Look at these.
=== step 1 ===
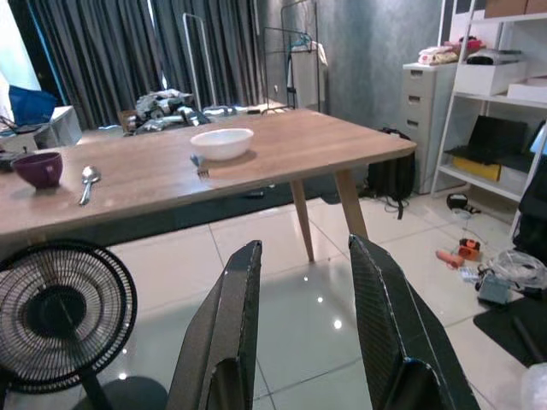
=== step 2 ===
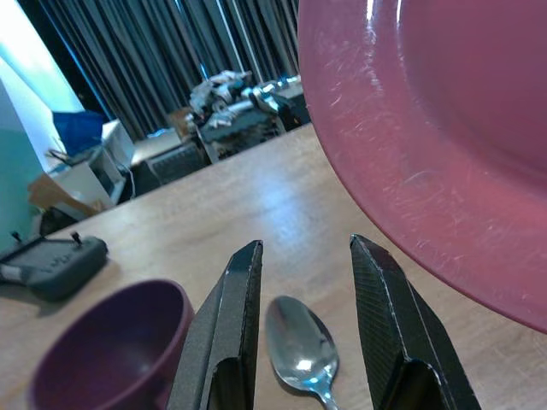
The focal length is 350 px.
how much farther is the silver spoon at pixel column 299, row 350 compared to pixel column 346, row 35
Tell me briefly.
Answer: Estimated 70 millimetres.
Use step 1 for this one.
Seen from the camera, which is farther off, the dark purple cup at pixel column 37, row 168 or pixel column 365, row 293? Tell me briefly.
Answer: The dark purple cup at pixel column 37, row 168 is further.
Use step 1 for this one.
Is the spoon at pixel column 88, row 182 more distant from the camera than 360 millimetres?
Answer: Yep
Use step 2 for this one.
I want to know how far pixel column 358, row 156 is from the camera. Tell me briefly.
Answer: It's roughly 125 millimetres from the lens.
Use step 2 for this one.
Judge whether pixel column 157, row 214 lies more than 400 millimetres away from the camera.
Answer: Yep
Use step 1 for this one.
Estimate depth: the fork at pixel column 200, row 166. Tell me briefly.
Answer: About 778 millimetres from the camera.
